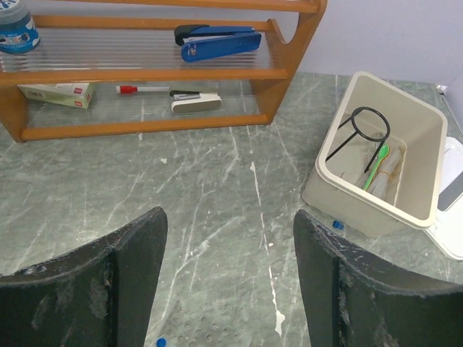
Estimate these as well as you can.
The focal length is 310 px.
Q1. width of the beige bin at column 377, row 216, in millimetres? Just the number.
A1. 217

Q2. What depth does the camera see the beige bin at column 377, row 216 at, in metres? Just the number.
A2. 0.535

